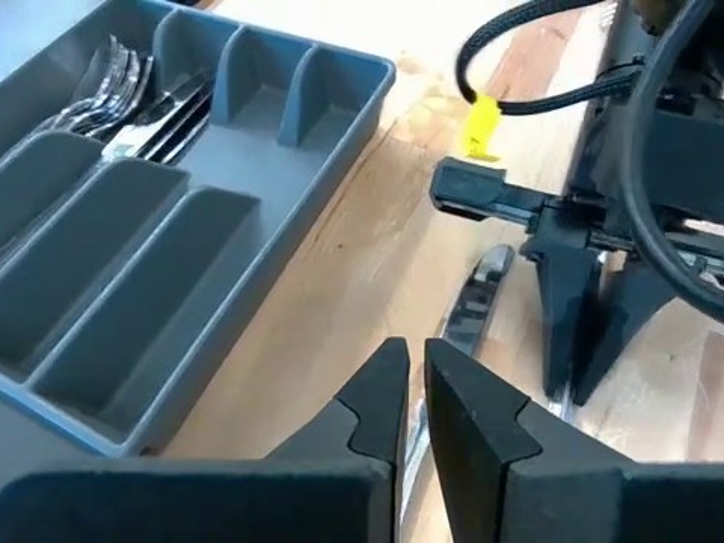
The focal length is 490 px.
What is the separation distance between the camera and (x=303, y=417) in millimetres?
243

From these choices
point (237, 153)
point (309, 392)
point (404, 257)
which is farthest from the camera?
point (237, 153)

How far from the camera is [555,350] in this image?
9.66 inches

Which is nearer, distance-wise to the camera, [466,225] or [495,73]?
[466,225]

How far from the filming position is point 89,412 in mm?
242

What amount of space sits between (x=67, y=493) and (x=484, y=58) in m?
0.411

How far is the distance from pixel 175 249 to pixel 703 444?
0.925 ft

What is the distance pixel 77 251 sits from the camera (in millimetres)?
278

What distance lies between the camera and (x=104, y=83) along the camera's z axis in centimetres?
35.4

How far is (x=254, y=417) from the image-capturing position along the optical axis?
0.244 metres

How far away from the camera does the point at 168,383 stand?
206mm

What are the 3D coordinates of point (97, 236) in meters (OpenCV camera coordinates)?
(-0.155, -0.021, 0.287)

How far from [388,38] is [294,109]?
0.429 feet

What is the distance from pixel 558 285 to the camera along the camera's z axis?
244 mm

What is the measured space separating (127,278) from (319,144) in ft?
0.523

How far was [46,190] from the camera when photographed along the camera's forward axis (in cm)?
31.1

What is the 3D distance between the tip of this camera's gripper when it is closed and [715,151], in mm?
128

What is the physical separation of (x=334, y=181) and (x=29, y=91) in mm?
228

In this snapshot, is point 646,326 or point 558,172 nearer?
point 646,326

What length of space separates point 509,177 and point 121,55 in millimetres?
293

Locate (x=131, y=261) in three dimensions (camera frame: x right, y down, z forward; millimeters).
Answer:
(-115, -5, 245)

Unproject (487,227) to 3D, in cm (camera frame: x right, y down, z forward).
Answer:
(7.7, -2.7, 29.8)

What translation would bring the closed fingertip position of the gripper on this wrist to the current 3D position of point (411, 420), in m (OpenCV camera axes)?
(0.012, 0.053, 0.130)

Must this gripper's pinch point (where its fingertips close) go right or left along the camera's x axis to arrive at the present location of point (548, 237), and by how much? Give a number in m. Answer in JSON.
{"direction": "right", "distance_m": 0.080}

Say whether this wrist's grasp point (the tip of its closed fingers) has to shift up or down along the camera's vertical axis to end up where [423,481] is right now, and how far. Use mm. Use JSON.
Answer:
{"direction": "down", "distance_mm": 78}

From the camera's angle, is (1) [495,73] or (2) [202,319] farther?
(1) [495,73]

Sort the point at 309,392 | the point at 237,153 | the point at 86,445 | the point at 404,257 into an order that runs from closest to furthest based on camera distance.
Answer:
the point at 86,445 < the point at 309,392 < the point at 404,257 < the point at 237,153
